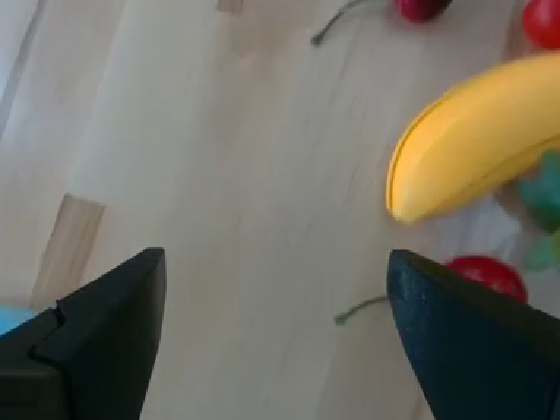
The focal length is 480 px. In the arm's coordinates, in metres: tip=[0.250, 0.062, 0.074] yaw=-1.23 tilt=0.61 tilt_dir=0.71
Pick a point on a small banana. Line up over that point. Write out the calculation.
Small banana: at (538, 123)
Where the gripper would land: (311, 275)
Offset right in the image: about 0.072 m
Offset up in the image: about 0.042 m
Image right, in the arm's axes = (cos(yaw), sin(yaw)) = (cos(-1.23), sin(-1.23)) = (0.334, -0.942)
Image up, in the arm's axes = (-sin(yaw), cos(yaw)) = (0.942, 0.334)
Move = offset right * image right + offset up * image up = 0.072 * (0.334, -0.942) + 0.042 * (0.942, 0.334) = (0.064, -0.054) m
Goal = tip + move = (0.250, 0.062) + (0.064, -0.054) = (0.314, 0.008) m
Distance to move = sqrt(0.064^2 + (-0.054)^2) = 0.084 m
Already lined up (within 0.02 m)? 0.084 >= 0.02, so no
